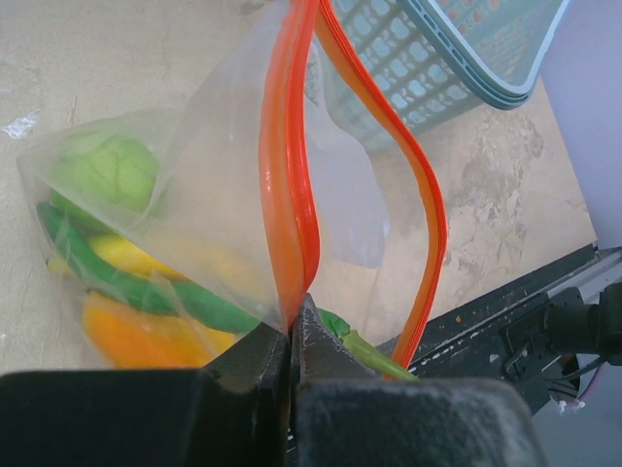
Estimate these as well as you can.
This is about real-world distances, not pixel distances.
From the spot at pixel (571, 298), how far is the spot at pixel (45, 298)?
about 25.4 inches
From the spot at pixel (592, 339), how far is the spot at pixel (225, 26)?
about 21.4 inches
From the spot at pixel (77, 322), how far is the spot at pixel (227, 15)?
about 12.4 inches
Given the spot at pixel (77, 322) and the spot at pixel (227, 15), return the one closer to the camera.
the spot at pixel (77, 322)
